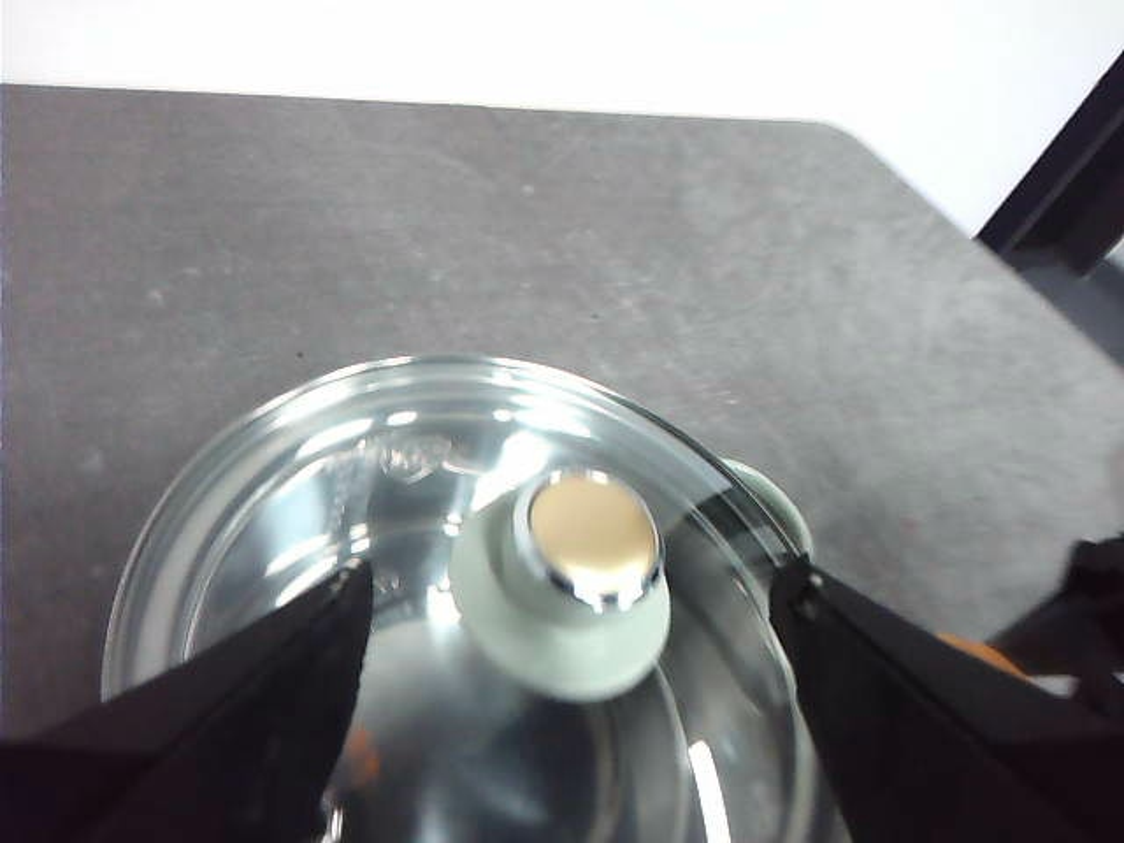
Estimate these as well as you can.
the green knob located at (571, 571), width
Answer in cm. It's about 5.9 cm across.
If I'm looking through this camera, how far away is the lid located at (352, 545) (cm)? Maybe 30.5 cm.
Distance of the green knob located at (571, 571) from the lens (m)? It's about 0.214 m away.
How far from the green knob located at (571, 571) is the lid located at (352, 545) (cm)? About 12.5 cm, straight-line.
